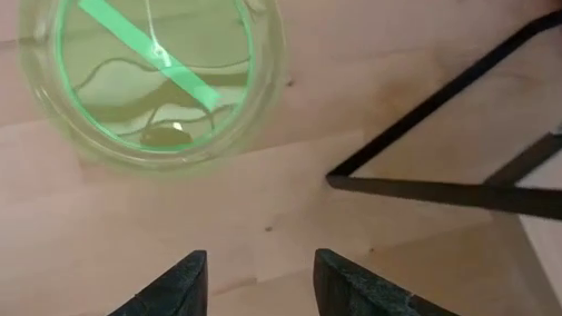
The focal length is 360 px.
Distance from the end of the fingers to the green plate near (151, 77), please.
About 168 mm

